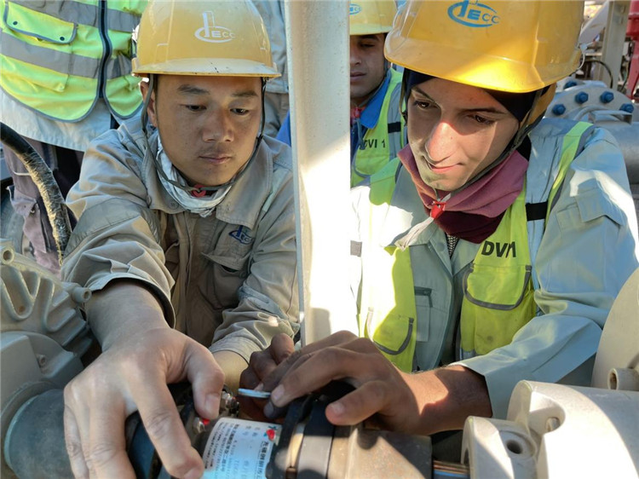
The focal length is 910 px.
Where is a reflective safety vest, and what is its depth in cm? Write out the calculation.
Position in the image: (480, 281)
Edge pixels: (359, 331), (590, 126)
Size in pixels = √((590 − 359)² + (331 − 126)²) = 309 px
Actual size ≈ 40.9 cm
Depth = focal length × actual size ÷ size in pixels = 910 × 40.9 ÷ 309 = 120.4 cm
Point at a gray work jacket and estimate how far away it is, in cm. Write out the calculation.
Position in the image: (188, 246)
Edge pixels: (76, 185), (297, 296)
Size in pixels = √((297 − 76)² + (296 − 185)²) = 247 px
Actual size ≈ 35.9 cm
Depth = focal length × actual size ÷ size in pixels = 910 × 35.9 ÷ 247 = 132.3 cm
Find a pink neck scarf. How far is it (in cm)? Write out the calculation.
Position in the image: (473, 199)
Edge pixels: (422, 202), (520, 190)
Size in pixels = √((520 − 422)² + (202 − 190)²) = 99 px
Actual size ≈ 13.2 cm
Depth = focal length × actual size ÷ size in pixels = 910 × 13.2 ÷ 99 = 121.3 cm
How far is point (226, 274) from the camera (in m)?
1.388
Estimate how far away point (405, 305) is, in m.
1.245
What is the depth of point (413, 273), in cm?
126.0
